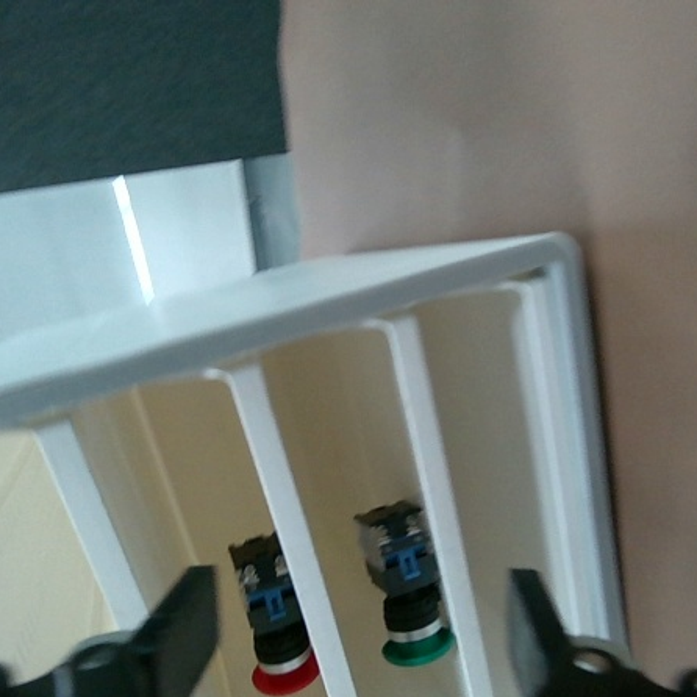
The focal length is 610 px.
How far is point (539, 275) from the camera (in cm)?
27.2
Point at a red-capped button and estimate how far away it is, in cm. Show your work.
Position in the image: (282, 629)
Opposite edges: (245, 540), (291, 693)
Apparent size = √((291 - 245)² + (693 - 540)²) = 160 px
Real size ≈ 8.2 cm
Distance from the camera = focal length · real size / apparent size = 610 · 8.2 / 160 = 31.3 cm
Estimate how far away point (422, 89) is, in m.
0.369
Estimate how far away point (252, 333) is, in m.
0.214
